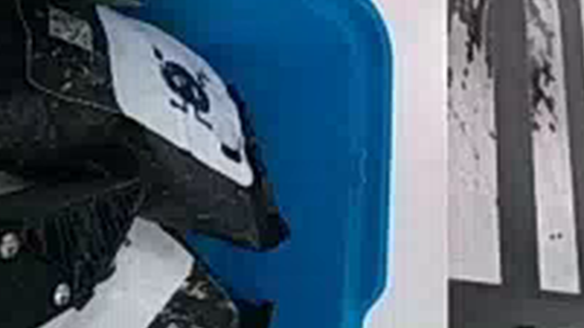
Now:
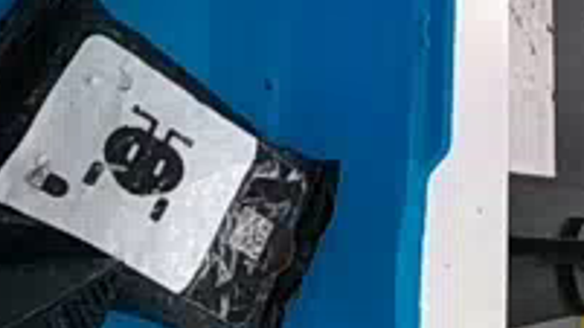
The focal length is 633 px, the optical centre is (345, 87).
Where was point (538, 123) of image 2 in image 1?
[483, 228]
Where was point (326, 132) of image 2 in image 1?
[263, 267]
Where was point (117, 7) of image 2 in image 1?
hidden
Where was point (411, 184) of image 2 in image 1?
[346, 324]
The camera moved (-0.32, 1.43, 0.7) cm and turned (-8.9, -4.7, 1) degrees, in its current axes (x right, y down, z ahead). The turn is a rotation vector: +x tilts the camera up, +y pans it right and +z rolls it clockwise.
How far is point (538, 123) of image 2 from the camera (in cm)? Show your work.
Same point in image 1: (483, 228)
Lens distortion: small
With the camera's turn undone = (483, 228) rotated by (8.9, 4.7, -1) degrees = (537, 126)
Parallax in y = 126 - 123 = 3 px, too small to triangulate
Estimated depth ≈ 204.0 cm
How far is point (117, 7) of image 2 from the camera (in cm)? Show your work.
Same point in image 1: hidden, so can't triangulate
Estimated depth ≈ 22.5 cm
